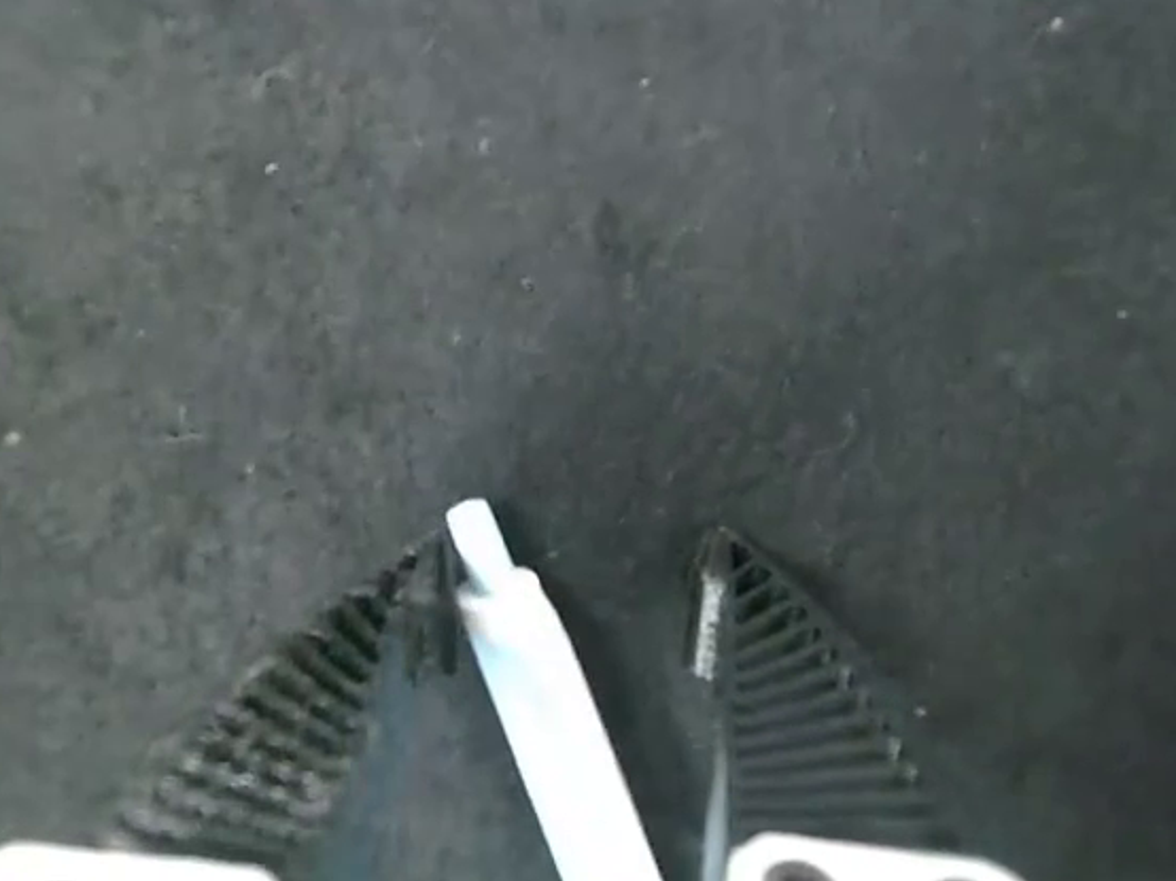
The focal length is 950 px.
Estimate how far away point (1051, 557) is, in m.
0.122
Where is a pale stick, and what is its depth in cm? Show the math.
Position in the image: (548, 763)
Opposite edges: (512, 752), (600, 718)
Size in pixels = sqrt((600 - 512)^2 + (752 - 718)^2) = 94 px
Actual size: about 1.2 cm
Depth = focal length * actual size / size in pixels = 950 * 1.2 / 94 = 12.1 cm
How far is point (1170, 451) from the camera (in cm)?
12.0
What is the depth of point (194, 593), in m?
0.128
